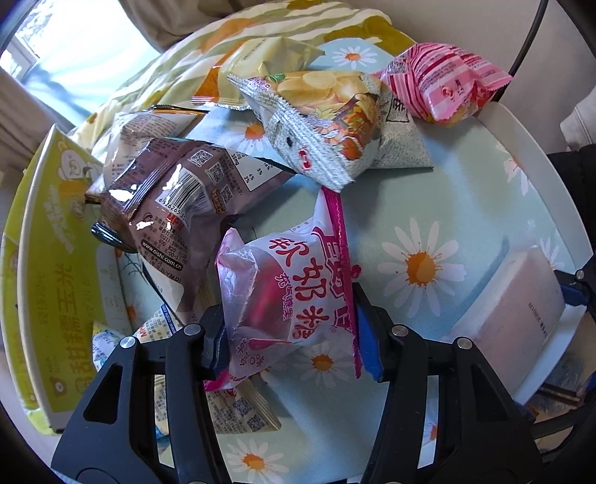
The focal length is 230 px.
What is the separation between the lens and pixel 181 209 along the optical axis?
13.0 cm

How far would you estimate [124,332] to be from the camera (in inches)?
7.42

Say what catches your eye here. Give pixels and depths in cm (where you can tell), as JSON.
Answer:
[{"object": "pale yellow bag", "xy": [261, 63], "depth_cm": 18.6}, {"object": "yellow-green carton", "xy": [40, 267]}, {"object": "grey chip bag", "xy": [323, 126]}, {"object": "brown snack bag", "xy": [174, 200], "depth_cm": 12.8}, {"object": "pink striped bag", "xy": [443, 85], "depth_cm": 13.8}]

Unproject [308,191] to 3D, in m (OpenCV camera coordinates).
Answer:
(0.008, -0.034, 0.195)

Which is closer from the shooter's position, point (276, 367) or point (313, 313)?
point (313, 313)

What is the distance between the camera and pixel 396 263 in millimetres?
166

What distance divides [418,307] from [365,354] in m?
0.099

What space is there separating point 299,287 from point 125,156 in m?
0.176

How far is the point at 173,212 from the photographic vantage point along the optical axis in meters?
0.128

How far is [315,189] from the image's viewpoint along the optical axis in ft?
0.636

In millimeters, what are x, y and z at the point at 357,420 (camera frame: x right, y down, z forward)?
(46, 147, 128)

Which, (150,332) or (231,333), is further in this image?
(150,332)

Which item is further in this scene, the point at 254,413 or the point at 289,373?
the point at 289,373

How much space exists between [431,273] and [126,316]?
0.324 m

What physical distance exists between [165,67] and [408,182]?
1126 millimetres

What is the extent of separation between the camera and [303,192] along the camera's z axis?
0.640ft

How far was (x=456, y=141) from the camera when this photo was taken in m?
0.182

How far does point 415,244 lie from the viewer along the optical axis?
6.59 inches
